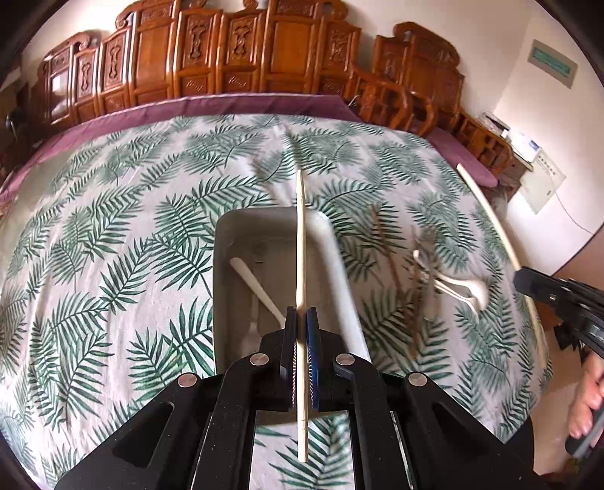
[request] If I'm looking through this camera, how far away is pixel [190, 147], in cm?
[reply] About 38.5 centimetres from the camera.
[request] Which is nearer in depth, pixel [219, 97] or pixel [390, 258]?
[reply] Should be pixel [390, 258].
[request] So how far is pixel [390, 258] from pixel [219, 97], in cm?
[reply] Close to 103.2 centimetres.
[request] What's the camera's distance to pixel [138, 292], in cm?
[reply] I'd say 21.8 centimetres.
